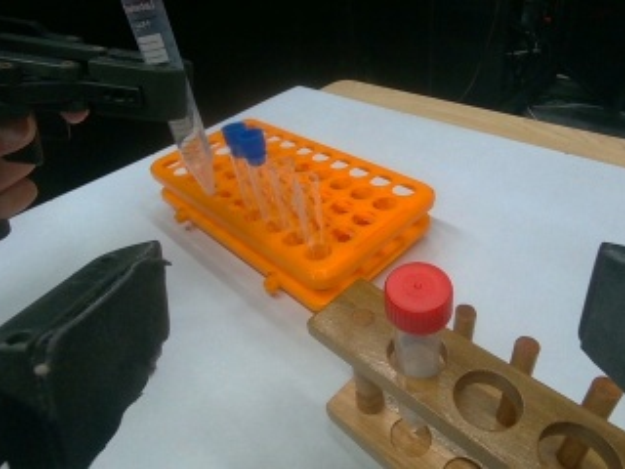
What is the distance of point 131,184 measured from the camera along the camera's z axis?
1.593 feet

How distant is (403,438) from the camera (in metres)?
0.208

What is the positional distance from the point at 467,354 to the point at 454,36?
153.0cm

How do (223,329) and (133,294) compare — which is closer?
(133,294)

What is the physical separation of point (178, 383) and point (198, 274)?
0.329ft

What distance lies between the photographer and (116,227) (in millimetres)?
421

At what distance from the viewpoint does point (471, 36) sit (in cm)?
140.2

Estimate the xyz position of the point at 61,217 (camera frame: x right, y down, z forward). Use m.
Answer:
(-0.260, -0.017, 0.449)

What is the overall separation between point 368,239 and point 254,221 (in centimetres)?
8.7

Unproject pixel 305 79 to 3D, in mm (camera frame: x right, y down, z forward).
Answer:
(-24, -575, 1571)

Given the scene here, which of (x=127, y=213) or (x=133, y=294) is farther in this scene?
(x=127, y=213)

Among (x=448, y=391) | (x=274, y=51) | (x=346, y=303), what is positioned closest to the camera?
(x=448, y=391)

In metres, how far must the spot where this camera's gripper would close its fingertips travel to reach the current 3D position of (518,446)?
0.081

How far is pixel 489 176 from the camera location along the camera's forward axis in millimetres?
396

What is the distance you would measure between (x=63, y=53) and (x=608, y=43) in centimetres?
183.7

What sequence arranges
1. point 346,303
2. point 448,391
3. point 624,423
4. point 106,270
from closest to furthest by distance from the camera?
point 106,270 < point 448,391 < point 346,303 < point 624,423

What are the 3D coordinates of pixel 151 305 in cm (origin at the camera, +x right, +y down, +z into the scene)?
(-3.1, 1.4, 8.2)

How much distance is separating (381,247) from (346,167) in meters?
0.093

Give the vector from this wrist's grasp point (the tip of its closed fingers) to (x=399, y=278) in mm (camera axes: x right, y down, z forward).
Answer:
(14, 7, 19)

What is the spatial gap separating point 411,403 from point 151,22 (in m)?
0.192

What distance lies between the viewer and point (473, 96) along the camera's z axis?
154.9 cm

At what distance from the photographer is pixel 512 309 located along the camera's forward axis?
0.900 feet

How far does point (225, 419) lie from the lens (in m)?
0.246

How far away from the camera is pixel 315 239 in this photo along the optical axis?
0.266 m

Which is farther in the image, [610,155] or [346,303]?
[610,155]

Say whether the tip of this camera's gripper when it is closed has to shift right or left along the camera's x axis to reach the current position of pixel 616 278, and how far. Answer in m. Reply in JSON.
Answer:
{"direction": "right", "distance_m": 0.040}

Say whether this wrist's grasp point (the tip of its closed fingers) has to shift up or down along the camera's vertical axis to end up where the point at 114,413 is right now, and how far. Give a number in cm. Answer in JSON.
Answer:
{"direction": "down", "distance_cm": 2.4}
